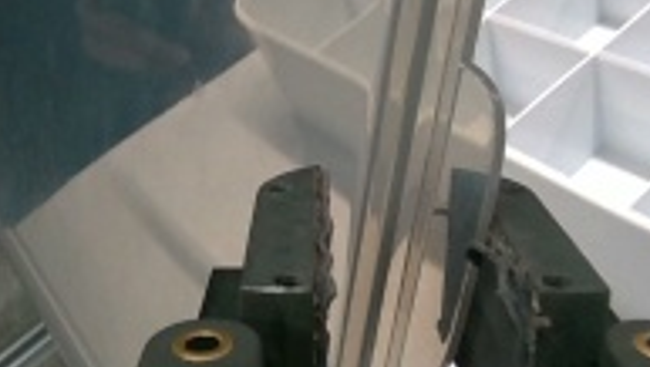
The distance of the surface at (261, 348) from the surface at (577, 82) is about 26.4 cm.
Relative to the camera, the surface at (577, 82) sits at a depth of 30.4 cm.
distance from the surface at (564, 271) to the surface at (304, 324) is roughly 2.8 cm
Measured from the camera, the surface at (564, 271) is 7.8 cm away.
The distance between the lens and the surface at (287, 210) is 9.5 cm.
